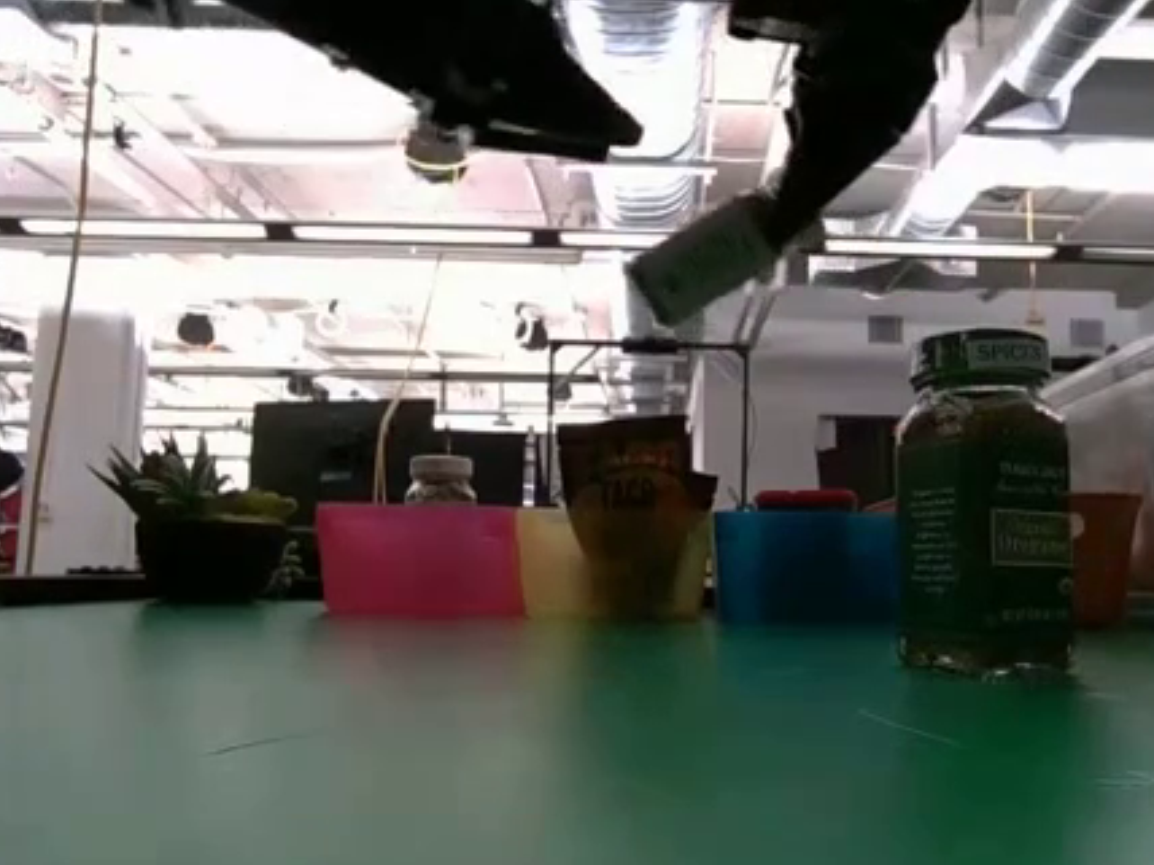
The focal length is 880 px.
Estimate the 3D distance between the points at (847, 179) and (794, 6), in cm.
8.9
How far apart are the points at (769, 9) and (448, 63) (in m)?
0.178
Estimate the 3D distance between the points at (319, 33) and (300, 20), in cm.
0.9
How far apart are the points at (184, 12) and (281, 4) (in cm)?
4.5
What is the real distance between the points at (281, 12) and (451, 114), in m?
0.102
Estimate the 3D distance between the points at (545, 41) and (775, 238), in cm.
14.7
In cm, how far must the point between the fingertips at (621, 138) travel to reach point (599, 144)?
3.0
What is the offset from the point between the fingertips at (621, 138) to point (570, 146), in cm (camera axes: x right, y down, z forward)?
-2.9, -0.4, 2.1
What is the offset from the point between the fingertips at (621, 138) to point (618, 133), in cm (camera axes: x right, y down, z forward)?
0.1, 1.1, -3.6
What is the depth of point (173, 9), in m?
0.377
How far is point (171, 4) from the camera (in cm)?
37.3
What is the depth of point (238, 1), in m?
0.389
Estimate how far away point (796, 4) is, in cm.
43.0
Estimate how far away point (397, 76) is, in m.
0.412
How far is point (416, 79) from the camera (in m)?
0.404
